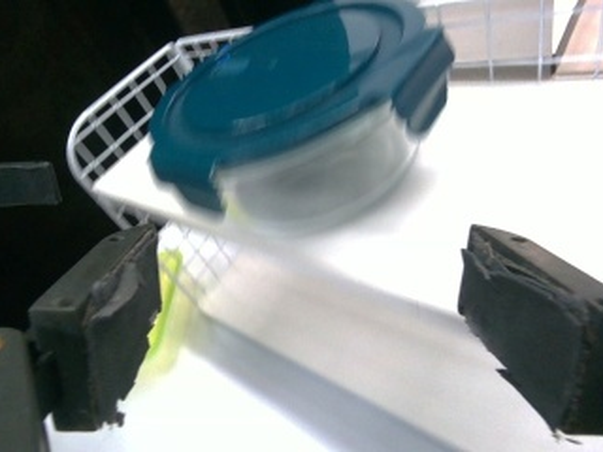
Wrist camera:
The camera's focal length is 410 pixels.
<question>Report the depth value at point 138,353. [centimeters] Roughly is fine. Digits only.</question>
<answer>8</answer>
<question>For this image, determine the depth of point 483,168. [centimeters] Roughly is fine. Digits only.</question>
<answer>20</answer>
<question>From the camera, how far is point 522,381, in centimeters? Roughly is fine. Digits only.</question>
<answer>8</answer>
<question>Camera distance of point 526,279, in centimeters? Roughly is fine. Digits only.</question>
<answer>8</answer>
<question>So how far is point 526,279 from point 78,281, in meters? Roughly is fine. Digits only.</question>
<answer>0.08</answer>
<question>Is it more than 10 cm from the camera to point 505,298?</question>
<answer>nope</answer>
